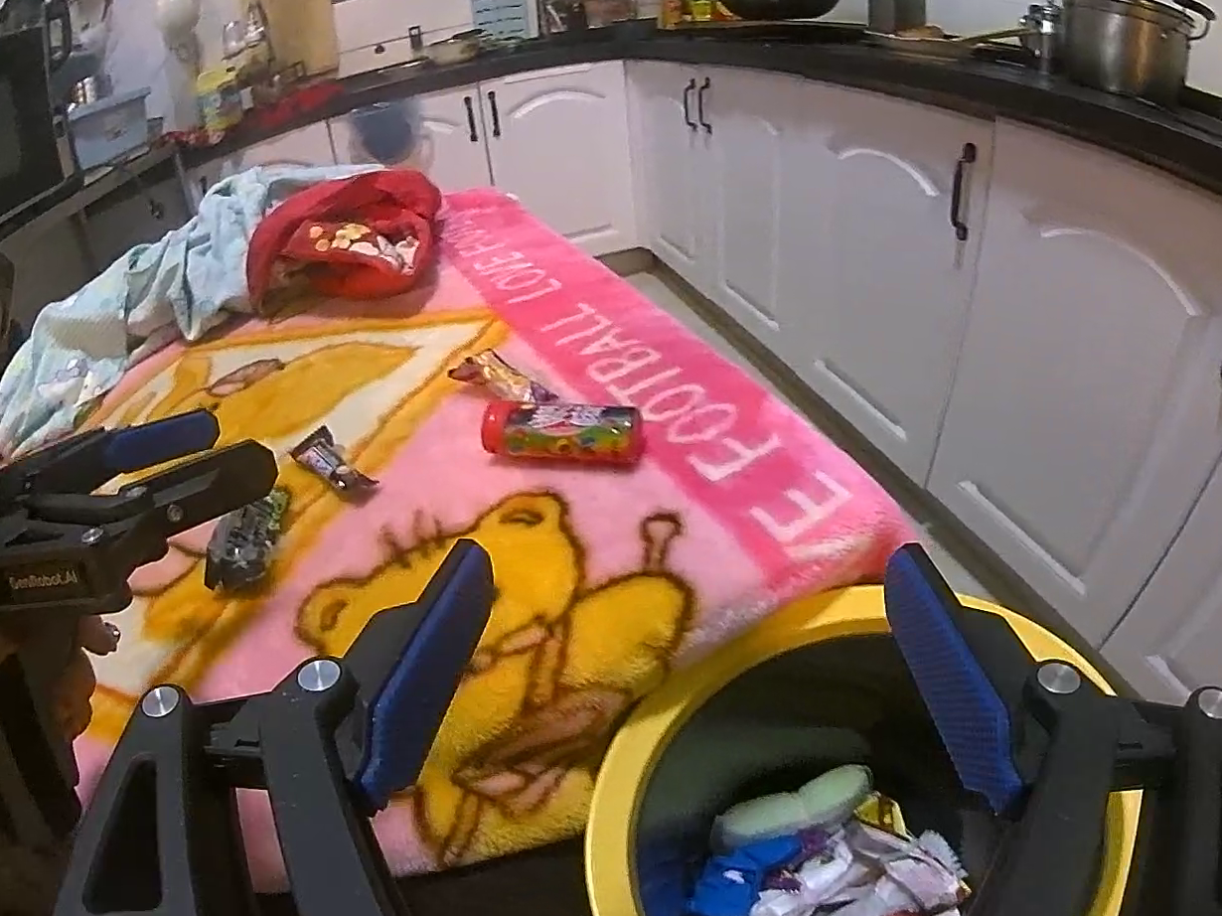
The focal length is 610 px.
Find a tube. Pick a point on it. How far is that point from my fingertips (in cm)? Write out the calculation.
Where the fingertips would meet: at (694, 562), depth ≈ 12.9 cm
Tube: at (562, 431), depth ≈ 33.3 cm
Ahead = object depth - fingertip depth = 33.3 - 12.9 = 20.4 cm
Right of the fingertips ≈ -7.1 cm
Down from the fingertips ≈ -1.6 cm
Distance = √(ahead² + right² + down²) = √(20.4² + (-7.1)² + (-1.6)²) = 21.7 cm
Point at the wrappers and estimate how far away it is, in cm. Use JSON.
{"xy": [332, 461], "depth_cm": 32.7}
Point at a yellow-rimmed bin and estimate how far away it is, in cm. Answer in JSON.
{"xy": [615, 787], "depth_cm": 23.1}
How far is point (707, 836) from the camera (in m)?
0.36
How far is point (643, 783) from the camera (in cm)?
24.2
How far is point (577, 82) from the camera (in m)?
1.51
